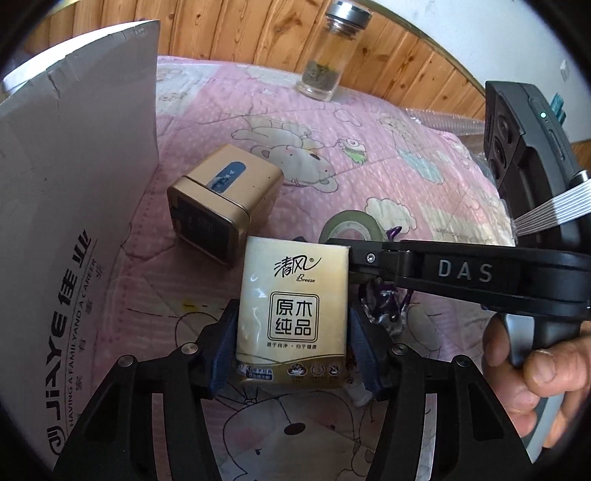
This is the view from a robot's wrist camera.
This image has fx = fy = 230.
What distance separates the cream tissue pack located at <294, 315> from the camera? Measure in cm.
9.9 centimeters.
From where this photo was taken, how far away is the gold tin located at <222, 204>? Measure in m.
0.103 meters.
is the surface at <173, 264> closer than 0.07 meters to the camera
No.
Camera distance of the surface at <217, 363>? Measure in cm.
7.1 centimeters.
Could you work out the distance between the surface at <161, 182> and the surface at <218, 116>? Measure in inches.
4.5 inches.
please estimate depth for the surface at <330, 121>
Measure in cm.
28.3 centimeters.
